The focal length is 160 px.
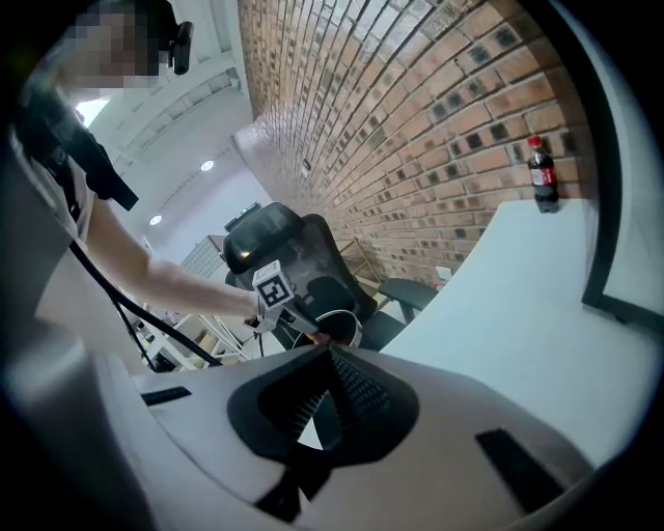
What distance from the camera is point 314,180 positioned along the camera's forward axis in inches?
51.92

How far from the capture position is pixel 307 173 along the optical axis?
52.81 inches

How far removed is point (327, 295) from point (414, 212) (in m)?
0.539

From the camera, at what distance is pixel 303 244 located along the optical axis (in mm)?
638

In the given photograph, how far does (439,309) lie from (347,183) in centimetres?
94.2

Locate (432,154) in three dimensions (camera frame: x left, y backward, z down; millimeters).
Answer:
(-332, -384, -352)

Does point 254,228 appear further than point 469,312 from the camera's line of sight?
Yes

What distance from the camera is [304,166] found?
1.278 m

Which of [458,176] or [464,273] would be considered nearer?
[464,273]

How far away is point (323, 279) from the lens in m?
0.660

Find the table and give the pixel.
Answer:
[499, 302]

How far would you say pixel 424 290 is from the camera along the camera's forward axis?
41.6 centimetres

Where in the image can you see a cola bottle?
[541, 173]

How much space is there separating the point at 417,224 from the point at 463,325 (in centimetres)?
60.9

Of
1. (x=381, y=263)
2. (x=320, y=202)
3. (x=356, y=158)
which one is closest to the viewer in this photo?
(x=356, y=158)

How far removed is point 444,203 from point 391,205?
0.970ft

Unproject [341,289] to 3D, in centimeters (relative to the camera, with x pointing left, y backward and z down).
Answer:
(-6.1, -67.5, 11.2)

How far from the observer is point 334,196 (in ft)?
4.016

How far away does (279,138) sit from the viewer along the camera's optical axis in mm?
1252
